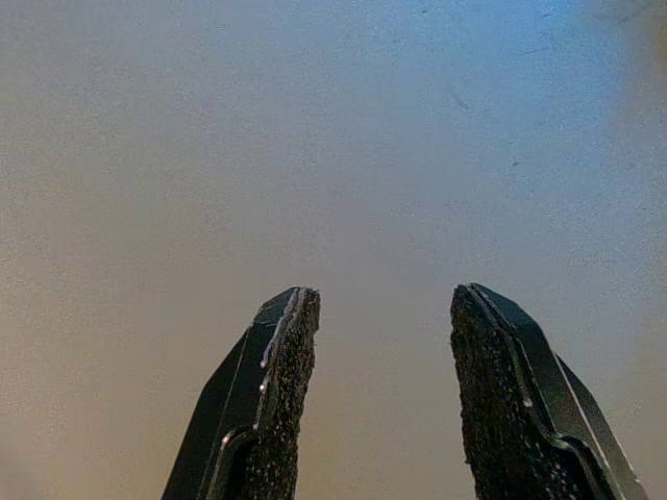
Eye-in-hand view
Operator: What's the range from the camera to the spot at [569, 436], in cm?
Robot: 6.4
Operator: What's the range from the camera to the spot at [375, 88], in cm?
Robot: 23.6
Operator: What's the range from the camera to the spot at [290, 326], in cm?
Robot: 8.8
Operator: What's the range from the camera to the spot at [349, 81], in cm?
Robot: 23.6
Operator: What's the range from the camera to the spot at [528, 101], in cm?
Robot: 23.5
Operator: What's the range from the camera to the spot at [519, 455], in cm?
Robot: 7.0
